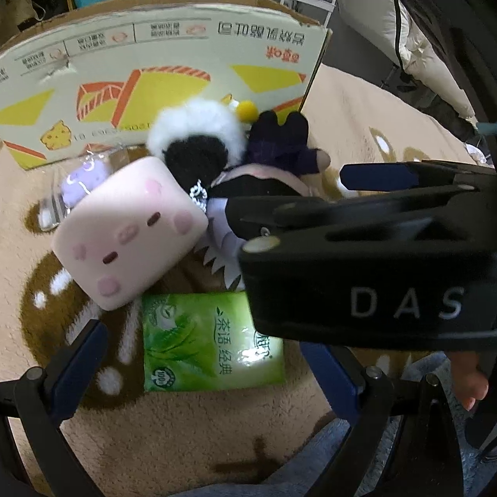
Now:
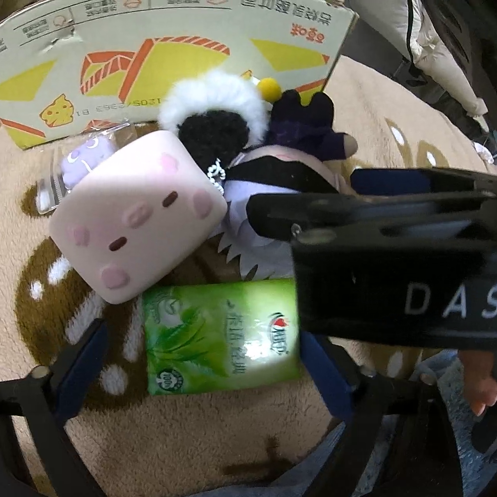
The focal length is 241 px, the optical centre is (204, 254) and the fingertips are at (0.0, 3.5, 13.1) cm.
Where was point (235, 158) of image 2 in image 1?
[217, 178]
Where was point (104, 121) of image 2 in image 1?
[99, 145]
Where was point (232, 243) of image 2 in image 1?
[217, 256]
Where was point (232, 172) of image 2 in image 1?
[214, 191]
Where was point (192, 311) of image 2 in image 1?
[185, 316]
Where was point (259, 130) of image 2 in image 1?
[237, 151]
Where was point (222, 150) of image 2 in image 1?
[203, 172]
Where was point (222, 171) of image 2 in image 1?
[203, 191]
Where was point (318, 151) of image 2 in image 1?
[294, 167]
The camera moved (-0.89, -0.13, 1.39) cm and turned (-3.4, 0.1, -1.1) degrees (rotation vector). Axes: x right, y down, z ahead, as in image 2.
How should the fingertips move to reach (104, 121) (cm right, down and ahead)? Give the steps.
Match in image 1: (99, 145)
Lens distortion: too large to triangulate
Estimated depth ≈ 14.4 cm
Right of the camera ≈ -7.2 cm
Down from the camera ≈ -9.5 cm
From the fingertips = (right, down, depth) - fingertips = (-7.2, -9.5, 14.4) - (0.0, 3.5, 13.1) = (-7.2, -13.0, 1.3) cm
Between the fingers? no
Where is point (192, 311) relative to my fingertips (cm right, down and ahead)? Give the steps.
Match in image 1: (185, 316)
Lens distortion: small
With the camera's turn undone = (185, 316) rotated by (3.4, -0.1, 1.1) degrees = (184, 301)
Disparity in y = 301 - 311 = -10 px
Pixels from centre = 301 - 254 = 47 px
Depth = (focal length * move down - pixels from centre * move ahead) / disparity = (241 * (-0.13) - 47 * 1.39) / (-10) = (-31.33 - 65.33) / (-10) = -96.66 / (-10) = 9.7 cm
Right of the camera = (x - centre x) * depth / focal length = (192 - 204) * 9.7 / 241 = -0.5 cm
Down from the camera = (y - centre y) * depth / focal length = (311 - 254) * 9.7 / 241 = 2.3 cm
From the fingertips = (right, down, depth) - fingertips = (-0.5, 2.3, 9.7) - (0.0, 3.5, 13.1) = (-0.5, -1.2, -3.4) cm
Between the fingers? no
